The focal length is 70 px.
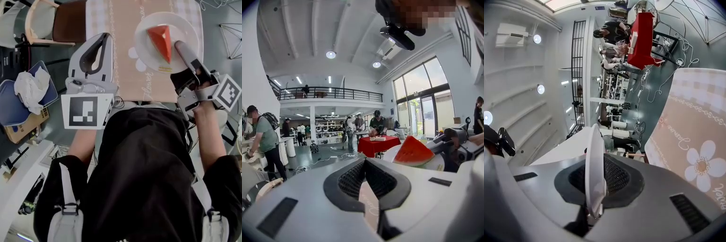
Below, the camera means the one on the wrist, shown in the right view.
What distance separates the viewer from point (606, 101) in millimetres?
4382

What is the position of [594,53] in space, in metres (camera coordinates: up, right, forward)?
(4.168, -0.581, 3.378)

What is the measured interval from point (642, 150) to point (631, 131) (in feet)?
3.407

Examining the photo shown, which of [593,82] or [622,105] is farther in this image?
[593,82]

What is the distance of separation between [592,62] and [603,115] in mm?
6736

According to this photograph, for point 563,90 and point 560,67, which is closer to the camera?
point 560,67

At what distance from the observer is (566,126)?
638.9 centimetres

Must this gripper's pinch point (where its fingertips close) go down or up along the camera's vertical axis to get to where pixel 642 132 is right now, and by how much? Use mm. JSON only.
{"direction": "down", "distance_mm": 260}

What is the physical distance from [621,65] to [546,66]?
5.184 m

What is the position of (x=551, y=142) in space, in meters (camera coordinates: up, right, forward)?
(-2.119, -5.149, 5.793)

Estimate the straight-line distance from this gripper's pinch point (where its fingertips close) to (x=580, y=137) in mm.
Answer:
3032

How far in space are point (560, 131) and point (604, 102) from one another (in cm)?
562.4

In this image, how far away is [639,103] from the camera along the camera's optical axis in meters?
2.161

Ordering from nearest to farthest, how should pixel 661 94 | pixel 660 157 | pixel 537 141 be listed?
pixel 660 157 < pixel 661 94 < pixel 537 141

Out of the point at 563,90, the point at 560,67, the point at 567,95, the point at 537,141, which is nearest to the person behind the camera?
the point at 560,67

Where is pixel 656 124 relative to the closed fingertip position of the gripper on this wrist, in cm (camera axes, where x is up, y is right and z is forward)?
(-1.6, 103.9, 117.3)

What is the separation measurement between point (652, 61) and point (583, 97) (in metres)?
4.260

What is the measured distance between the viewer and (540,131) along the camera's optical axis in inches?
177.41

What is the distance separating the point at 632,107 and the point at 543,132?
6.690 m

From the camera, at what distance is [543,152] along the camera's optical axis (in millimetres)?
4881

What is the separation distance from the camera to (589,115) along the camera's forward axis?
16.658 feet

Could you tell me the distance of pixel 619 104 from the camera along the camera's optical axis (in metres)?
3.325

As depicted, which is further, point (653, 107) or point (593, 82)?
point (593, 82)

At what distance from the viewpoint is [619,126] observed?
3311mm

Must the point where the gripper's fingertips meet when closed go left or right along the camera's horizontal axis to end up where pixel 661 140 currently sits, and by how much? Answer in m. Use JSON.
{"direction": "right", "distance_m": 0.361}

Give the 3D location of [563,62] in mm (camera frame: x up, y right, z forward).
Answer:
(3865, -2679, 3466)

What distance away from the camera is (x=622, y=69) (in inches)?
86.32
